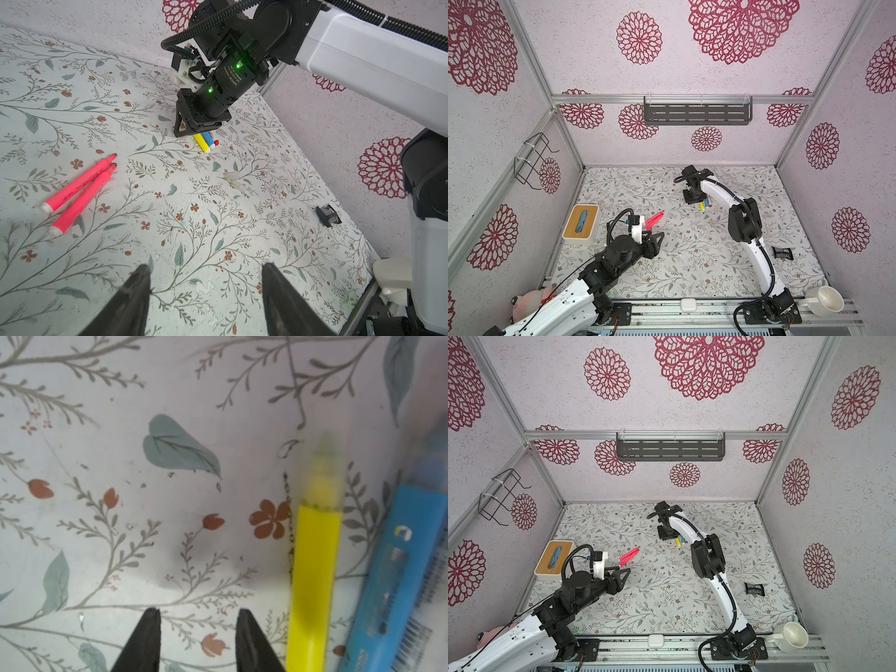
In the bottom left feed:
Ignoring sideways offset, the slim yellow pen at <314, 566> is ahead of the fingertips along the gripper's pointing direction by one centimetre.
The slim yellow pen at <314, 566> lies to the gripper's right.
